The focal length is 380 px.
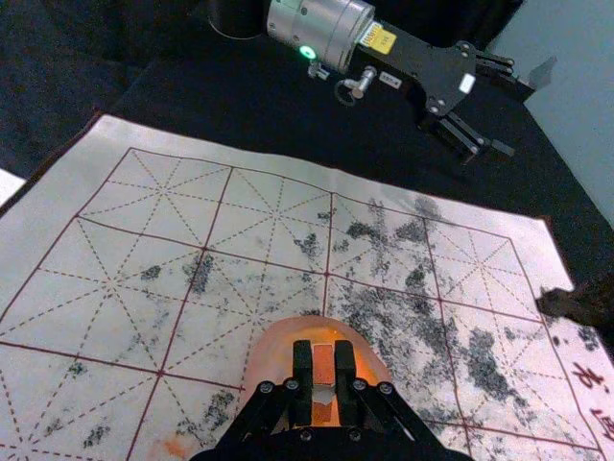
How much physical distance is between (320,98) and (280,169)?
17.2 cm

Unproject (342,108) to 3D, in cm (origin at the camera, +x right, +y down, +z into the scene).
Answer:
(4.9, -16.1, 49.4)

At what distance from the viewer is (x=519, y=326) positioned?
12.47 inches

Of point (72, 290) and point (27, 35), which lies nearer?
point (72, 290)

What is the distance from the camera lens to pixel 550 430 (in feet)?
0.848

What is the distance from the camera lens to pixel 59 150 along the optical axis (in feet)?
1.071

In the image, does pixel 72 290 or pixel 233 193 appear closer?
pixel 72 290

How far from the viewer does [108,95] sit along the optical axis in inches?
31.20

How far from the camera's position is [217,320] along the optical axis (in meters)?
0.257

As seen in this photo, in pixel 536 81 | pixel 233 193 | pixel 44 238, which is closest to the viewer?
pixel 44 238

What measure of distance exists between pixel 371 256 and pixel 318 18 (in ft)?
0.651

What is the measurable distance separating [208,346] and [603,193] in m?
0.519

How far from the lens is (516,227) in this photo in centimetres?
41.0

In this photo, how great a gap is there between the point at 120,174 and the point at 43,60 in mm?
612

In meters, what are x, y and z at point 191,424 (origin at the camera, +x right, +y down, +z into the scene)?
(-0.064, 0.110, 0.212)

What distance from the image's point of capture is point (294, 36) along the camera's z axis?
0.309 metres

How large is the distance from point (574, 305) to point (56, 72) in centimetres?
93.5

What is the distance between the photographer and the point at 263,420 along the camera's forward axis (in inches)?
5.01

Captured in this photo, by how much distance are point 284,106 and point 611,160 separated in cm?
42.3

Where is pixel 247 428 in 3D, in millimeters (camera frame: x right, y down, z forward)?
(-19, 64, 121)

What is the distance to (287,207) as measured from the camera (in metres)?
0.345

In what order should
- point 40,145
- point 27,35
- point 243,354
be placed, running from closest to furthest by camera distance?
1. point 243,354
2. point 27,35
3. point 40,145

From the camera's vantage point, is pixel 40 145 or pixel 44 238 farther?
pixel 40 145
